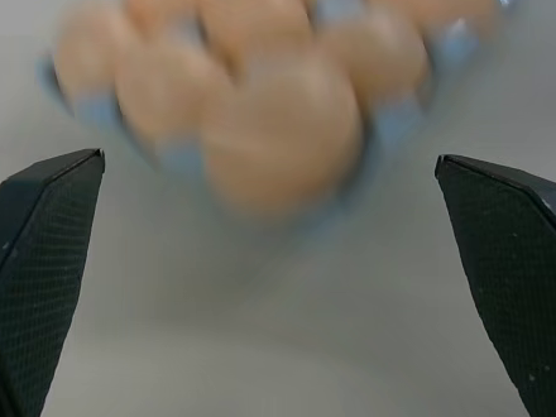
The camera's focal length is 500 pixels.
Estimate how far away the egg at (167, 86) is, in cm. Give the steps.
True size ≈ 3.8 cm
Edges: (135, 134), (196, 44)
Apparent size = √((196 - 135)² + (134 - 44)²) = 109 px
Distance from the camera = focal length × true size / apparent size = 500 × 3.8 / 109 = 17.4 cm
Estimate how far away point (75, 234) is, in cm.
8.5
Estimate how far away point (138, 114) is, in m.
0.172
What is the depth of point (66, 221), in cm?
8.1
